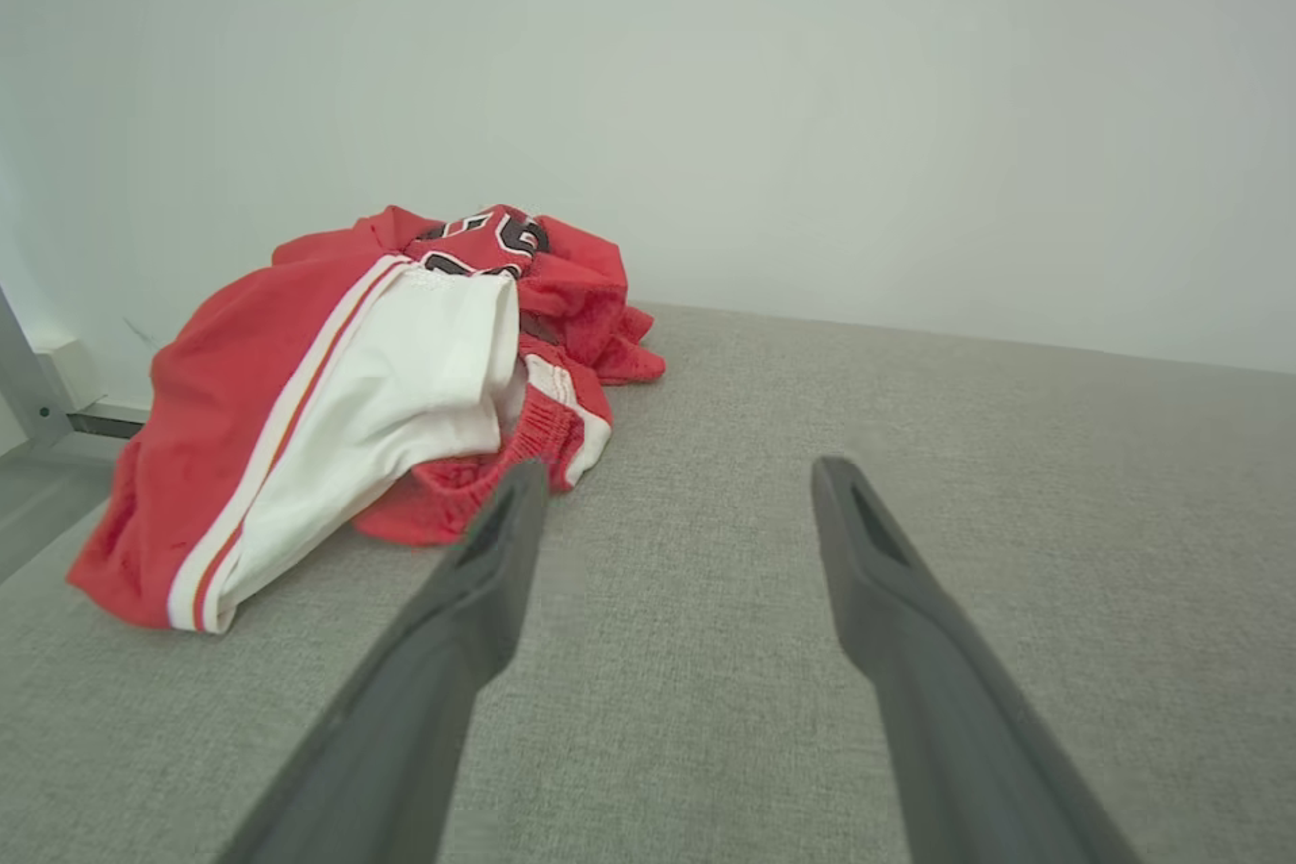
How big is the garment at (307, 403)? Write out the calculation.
Real size ≈ 18.6 cm
Edge pixels: (81, 553), (503, 274)
Size in pixels = √((503 − 81)² + (553 − 274)²) = 506 px
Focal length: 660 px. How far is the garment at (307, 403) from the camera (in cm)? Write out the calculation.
Depth = focal length × real size ÷ size in pixels = 660 × 18.6 ÷ 506 = 24.3 cm
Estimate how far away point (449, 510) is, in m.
0.247
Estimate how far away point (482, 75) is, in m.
0.575
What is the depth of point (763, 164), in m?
0.580
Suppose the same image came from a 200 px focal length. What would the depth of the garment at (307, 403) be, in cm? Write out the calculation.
Depth = focal length × real size ÷ size in pixels = 200 × 18.6 ÷ 506 = 7.4 cm
